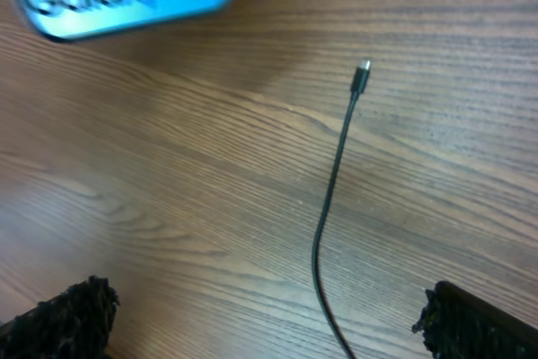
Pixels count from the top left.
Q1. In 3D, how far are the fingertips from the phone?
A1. About 11.7cm from the phone.

